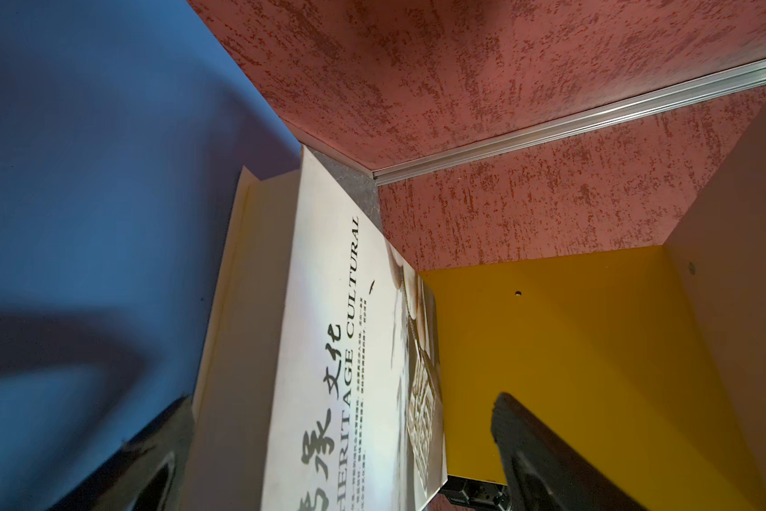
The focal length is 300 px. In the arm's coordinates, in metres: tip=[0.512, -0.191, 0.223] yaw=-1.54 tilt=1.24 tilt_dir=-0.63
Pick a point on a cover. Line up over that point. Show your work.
Cover: pixel (356, 438)
Spot straight below the gripper: (276, 410)
Error right in the picture ≈ 0.061 m
Error up in the picture ≈ -0.017 m
Picture right, in the arm's axes = (cos(yaw), sin(yaw)) = (cos(-1.54), sin(-1.54)) = (0.031, -1.000)
Picture up, in the arm's axes = (-sin(yaw), cos(yaw)) = (1.000, 0.031)
Move = error right × picture right + error up × picture up = 0.061 × (0.031, -1.000) + (-0.017) × (1.000, 0.031) = (-0.015, -0.062) m
Goal = tip + move = (0.512, -0.191) + (-0.015, -0.062) = (0.497, -0.253) m
Distance to move = √((-0.015)² + (-0.062)²) = 0.064 m
Lined up before moving (within 0.02 m)? 0.064 ≥ 0.02, so no
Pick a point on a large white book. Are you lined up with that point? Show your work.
Large white book: pixel (317, 397)
Spot straight below the gripper: (276, 410)
Error right in the picture ≈ 0.024 m
Error up in the picture ≈ 0.002 m
Picture right, in the arm's axes = (cos(yaw), sin(yaw)) = (cos(-1.54), sin(-1.54)) = (0.031, -1.000)
Picture up, in the arm's axes = (-sin(yaw), cos(yaw)) = (1.000, 0.031)
Move = error right × picture right + error up × picture up = 0.024 × (0.031, -1.000) + 0.002 × (1.000, 0.031) = (0.003, -0.024) m
Goal = tip + move = (0.512, -0.191) + (0.003, -0.024) = (0.515, -0.215) m
Distance to move = √(0.003² + (-0.024)²) = 0.024 m
Lined up (within 0.02 m)? 0.024 ≥ 0.02, so no
